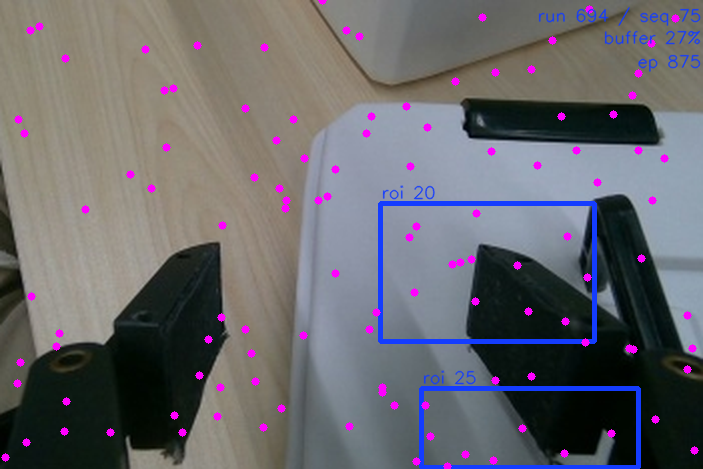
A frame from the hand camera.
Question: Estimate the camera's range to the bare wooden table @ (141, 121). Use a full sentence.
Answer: Along the camera's viewing axis, the bare wooden table @ (141, 121) is 0.194 m out.

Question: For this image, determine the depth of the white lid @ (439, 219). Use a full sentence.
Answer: The white lid @ (439, 219) appears at a camera distance of 0.141 m.

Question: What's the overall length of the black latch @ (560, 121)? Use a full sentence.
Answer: The true length of the black latch @ (560, 121), not its pixel size, is 0.068 m.

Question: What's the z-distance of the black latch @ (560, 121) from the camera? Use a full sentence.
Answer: Relative to the camera, the black latch @ (560, 121) sits at a depth of 0.155 m.

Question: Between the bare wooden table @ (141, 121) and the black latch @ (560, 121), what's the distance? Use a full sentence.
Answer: The actual distance between the bare wooden table @ (141, 121) and the black latch @ (560, 121) is close to 0.169 m.

